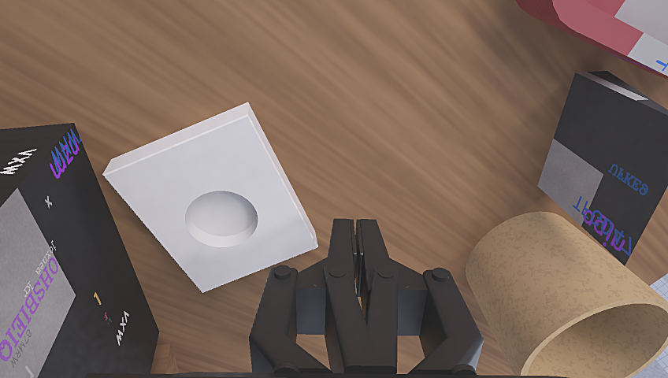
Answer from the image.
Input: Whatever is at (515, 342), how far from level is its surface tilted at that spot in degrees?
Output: 88°.
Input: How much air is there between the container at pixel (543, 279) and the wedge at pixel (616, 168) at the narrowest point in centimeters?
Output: 1.2cm.
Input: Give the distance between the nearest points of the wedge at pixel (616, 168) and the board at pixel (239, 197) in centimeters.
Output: 10.5cm.
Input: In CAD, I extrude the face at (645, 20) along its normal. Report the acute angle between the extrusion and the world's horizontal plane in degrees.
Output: 90°.
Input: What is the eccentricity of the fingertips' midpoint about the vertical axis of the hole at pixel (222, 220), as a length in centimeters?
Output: 4.7cm.
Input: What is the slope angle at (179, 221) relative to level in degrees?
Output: 0°.
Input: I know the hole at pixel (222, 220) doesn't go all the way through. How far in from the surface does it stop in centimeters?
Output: 0.7cm.
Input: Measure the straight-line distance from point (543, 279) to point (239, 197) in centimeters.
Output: 12.7cm.
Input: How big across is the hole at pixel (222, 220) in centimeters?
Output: 2.7cm.
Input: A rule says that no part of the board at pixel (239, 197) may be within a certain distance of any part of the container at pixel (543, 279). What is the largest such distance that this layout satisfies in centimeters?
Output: 8.1cm.
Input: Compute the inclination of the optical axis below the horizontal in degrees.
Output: 56°.
